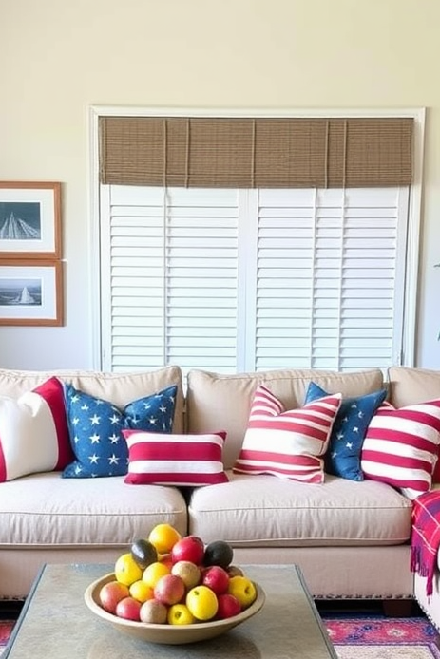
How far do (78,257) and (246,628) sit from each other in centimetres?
319

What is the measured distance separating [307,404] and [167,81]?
2.12m

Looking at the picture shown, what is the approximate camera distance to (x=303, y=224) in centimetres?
557

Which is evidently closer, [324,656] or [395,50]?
[324,656]

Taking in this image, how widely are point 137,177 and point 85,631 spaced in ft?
10.8

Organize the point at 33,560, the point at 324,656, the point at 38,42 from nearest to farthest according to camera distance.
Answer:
the point at 324,656 < the point at 33,560 < the point at 38,42

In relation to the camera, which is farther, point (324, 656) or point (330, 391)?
point (330, 391)

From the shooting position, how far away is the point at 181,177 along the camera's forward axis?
5500 mm

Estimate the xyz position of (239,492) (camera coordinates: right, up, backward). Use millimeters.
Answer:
(78, -639, -3925)

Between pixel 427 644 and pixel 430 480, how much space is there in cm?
66

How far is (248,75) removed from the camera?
5.50 metres

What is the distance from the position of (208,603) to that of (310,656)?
0.29m

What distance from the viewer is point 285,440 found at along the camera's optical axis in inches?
163

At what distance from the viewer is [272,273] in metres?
5.59

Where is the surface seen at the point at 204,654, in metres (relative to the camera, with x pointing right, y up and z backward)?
(-0.04, -0.83, -2.51)

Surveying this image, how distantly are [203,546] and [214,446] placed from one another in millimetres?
1397

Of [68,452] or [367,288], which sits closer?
[68,452]

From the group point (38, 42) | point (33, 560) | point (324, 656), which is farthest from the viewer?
point (38, 42)

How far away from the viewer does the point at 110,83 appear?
18.0 ft

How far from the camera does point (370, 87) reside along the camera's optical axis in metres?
5.54

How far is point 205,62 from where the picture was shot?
5.48 m

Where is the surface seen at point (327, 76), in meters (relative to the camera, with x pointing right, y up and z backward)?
(0.56, 1.33, -5.52)

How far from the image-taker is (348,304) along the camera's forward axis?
561 cm
